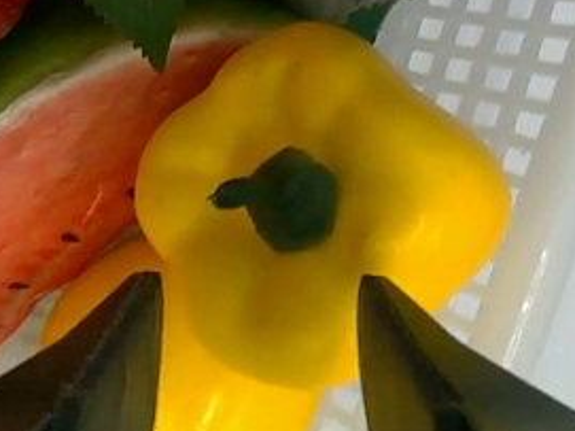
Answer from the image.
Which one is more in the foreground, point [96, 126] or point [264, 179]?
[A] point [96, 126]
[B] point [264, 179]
[B]
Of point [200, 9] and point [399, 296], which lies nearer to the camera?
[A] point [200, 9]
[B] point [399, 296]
[B]
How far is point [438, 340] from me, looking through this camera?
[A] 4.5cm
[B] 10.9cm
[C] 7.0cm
[B]
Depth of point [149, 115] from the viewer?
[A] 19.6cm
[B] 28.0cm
[A]
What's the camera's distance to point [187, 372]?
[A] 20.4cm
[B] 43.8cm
[A]
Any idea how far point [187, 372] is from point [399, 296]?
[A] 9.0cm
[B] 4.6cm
[A]
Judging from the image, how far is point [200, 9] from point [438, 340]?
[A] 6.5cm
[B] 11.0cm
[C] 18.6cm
[B]
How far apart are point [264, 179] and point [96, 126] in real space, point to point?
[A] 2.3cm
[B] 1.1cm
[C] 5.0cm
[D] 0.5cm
[C]
